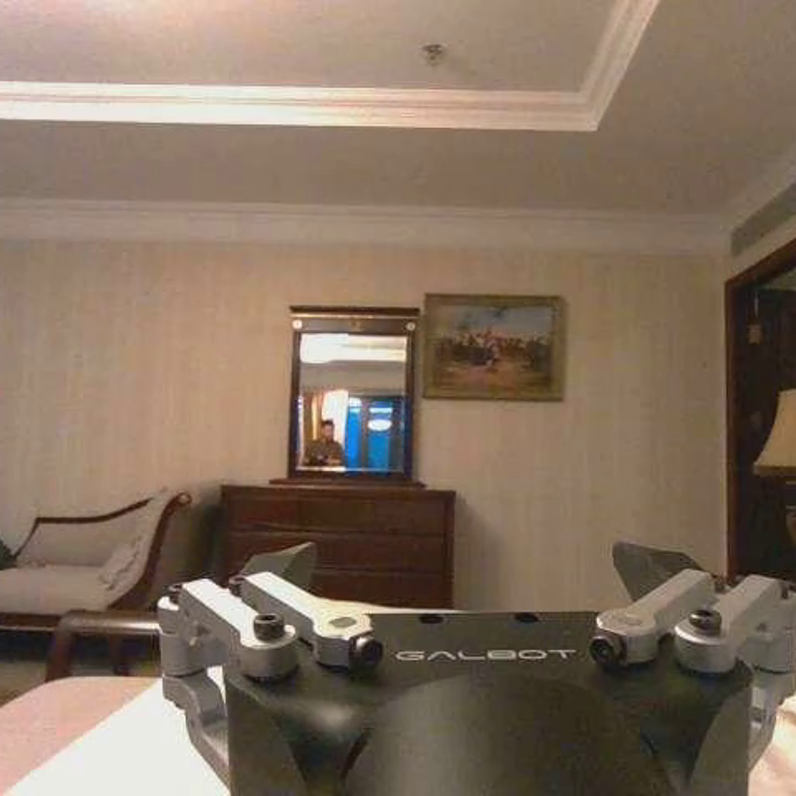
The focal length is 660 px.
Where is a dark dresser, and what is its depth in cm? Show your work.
Location: (385, 538)
Edge pixels: (221, 535), (451, 548)
Apparent size = sqrt((451 - 221)**2 + (548 - 535)**2) = 230 px
Real size ~ 109.6 cm
Depth = focal length * real size / apparent size = 660 * 109.6 / 230 = 314.5 cm
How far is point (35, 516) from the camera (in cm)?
351.9
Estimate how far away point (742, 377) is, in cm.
349.7
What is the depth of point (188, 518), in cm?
298.3
